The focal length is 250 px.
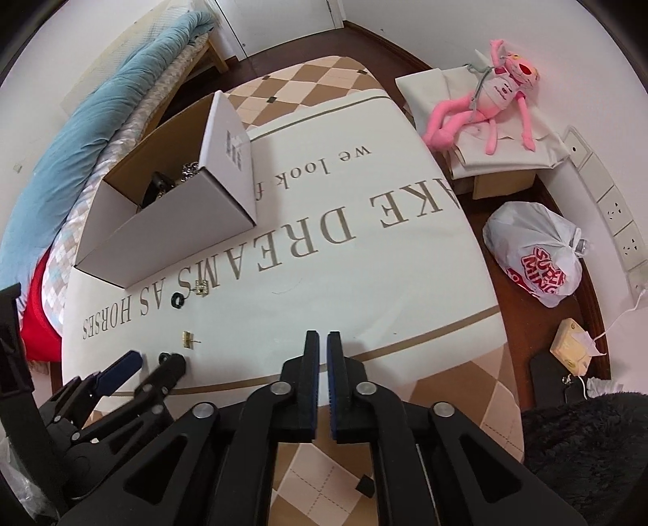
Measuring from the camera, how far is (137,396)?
106 mm

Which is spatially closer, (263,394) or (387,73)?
(263,394)

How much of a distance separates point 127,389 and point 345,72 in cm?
43.9

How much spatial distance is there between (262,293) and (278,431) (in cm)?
11.1

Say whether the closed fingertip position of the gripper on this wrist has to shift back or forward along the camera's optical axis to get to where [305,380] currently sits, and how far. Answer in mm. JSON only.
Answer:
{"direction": "back", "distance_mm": 43}

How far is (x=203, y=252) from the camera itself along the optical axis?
192 mm

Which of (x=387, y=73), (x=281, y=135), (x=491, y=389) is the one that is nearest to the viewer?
(x=491, y=389)

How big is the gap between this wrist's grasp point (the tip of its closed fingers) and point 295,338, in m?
0.028

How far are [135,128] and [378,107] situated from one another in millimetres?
712

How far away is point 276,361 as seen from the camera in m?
0.149

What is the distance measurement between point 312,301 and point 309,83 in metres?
0.275

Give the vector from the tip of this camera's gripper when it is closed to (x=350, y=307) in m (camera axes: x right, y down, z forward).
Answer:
(0.016, -0.017, 0.020)

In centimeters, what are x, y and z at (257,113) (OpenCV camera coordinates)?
(-7.8, -19.5, 24.8)

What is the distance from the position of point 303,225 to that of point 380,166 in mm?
77

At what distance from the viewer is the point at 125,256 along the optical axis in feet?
0.537

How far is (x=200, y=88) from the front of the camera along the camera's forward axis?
142.2cm

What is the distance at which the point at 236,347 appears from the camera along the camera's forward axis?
0.158 metres

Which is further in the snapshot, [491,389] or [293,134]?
[293,134]

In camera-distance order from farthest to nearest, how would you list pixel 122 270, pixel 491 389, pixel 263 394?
pixel 122 270 > pixel 491 389 > pixel 263 394

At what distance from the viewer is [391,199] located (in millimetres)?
166

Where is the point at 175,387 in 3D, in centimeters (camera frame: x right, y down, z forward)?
(-11.7, 9.0, 15.9)

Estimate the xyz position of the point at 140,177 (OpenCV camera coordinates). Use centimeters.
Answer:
(-21.0, -11.3, 21.6)

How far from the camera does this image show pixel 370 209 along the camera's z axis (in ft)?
0.548

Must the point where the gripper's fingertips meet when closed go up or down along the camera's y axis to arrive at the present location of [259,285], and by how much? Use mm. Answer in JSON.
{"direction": "up", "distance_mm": 29}

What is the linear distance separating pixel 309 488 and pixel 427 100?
77.5 centimetres

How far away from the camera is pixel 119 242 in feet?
0.478
